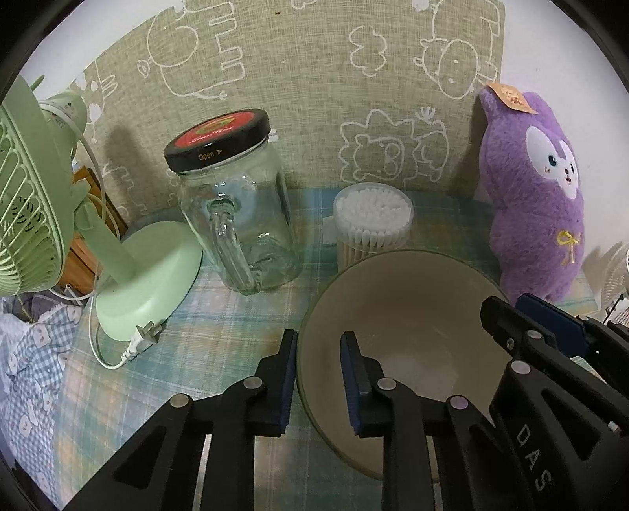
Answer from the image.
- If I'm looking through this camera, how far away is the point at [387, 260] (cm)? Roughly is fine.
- 13cm
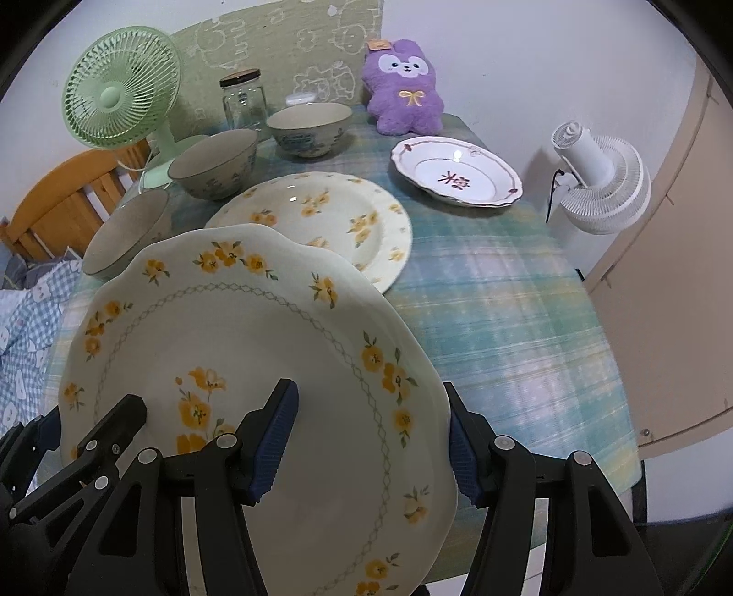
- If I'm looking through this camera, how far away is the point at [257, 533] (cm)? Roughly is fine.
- 10cm
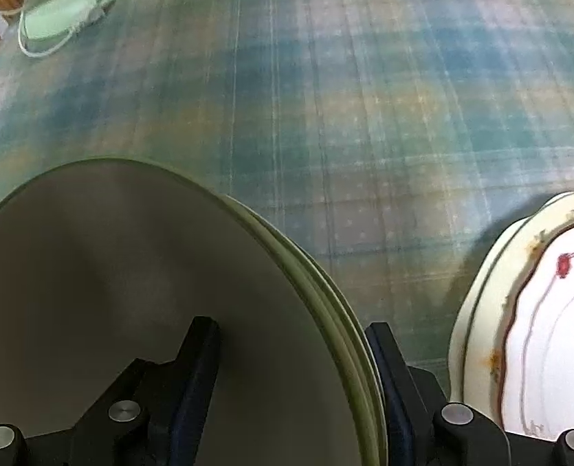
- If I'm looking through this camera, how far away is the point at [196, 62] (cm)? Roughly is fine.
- 33cm
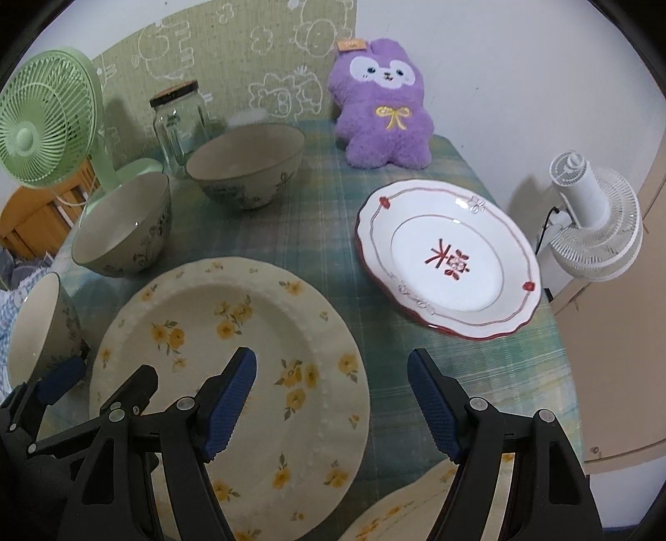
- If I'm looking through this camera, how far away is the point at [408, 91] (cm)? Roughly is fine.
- 25cm
